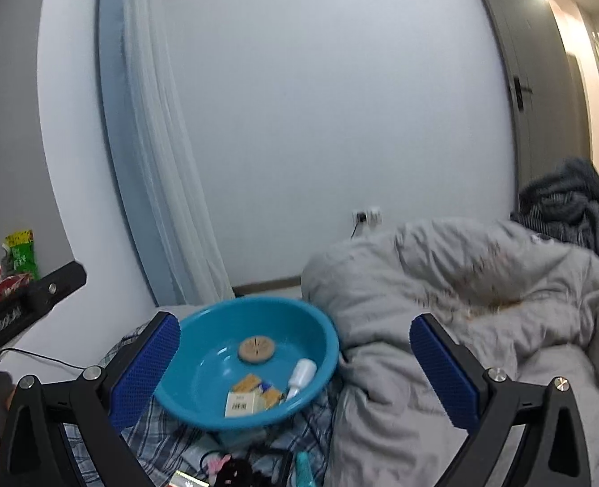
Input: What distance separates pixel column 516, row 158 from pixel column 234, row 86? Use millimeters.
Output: around 1889 millimeters
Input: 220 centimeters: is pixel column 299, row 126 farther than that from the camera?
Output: no
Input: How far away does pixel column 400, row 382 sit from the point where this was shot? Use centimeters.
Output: around 33 centimeters
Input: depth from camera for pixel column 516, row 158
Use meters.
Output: around 1.41 meters
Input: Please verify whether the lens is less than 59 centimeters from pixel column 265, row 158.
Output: no
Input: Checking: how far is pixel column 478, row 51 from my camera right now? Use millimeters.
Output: around 1148 millimeters
